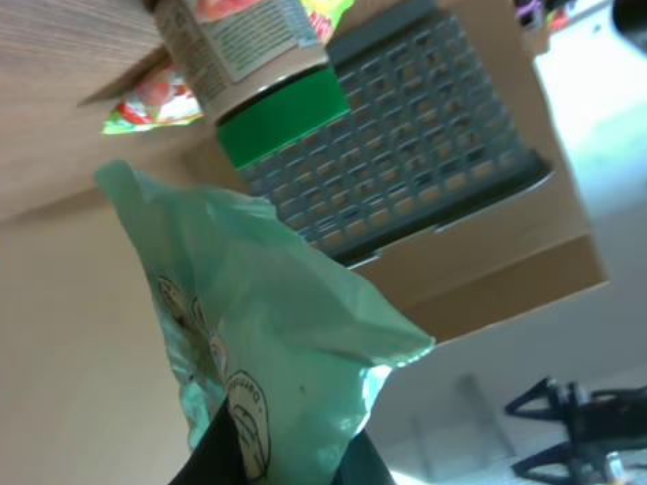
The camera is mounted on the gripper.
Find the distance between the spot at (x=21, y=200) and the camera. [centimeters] I'd say 51.8 centimeters.
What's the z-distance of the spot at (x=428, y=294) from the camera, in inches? I'd say 47.3 inches.
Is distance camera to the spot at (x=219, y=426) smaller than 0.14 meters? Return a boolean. true
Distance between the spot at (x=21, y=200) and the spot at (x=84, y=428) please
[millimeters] About 303 millimeters apart.
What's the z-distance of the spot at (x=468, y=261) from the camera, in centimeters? It's about 117.7 centimeters away.
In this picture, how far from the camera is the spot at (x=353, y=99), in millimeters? The spot at (x=353, y=99) sits about 601 millimeters away.
